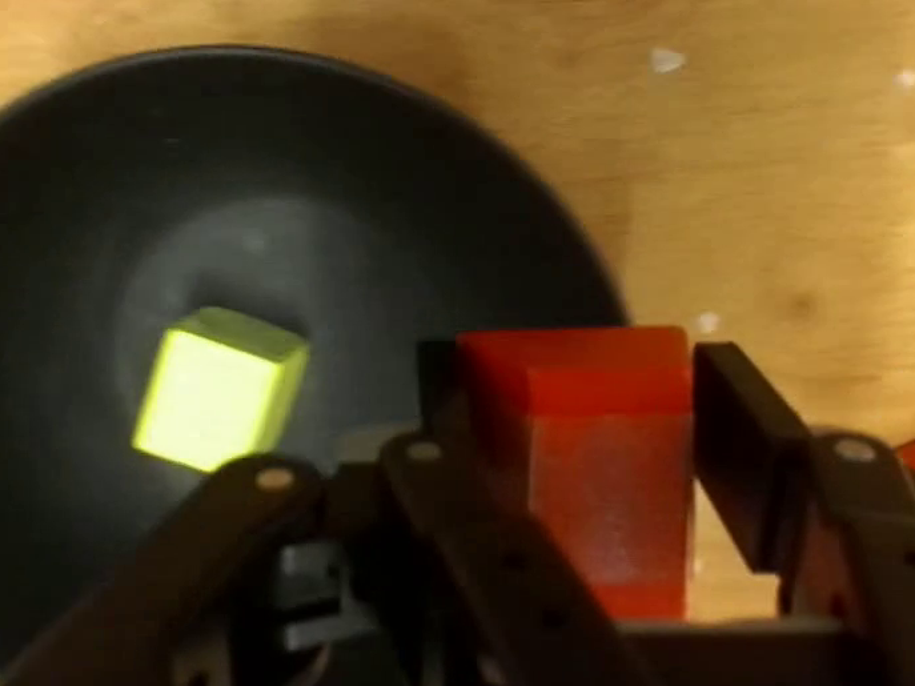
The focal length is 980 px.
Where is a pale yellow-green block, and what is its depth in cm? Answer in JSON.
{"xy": [232, 361], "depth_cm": 23.7}
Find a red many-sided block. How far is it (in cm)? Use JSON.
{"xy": [581, 390], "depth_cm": 14.2}
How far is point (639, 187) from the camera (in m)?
0.26
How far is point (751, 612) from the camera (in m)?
0.30
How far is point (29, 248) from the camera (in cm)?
24.1
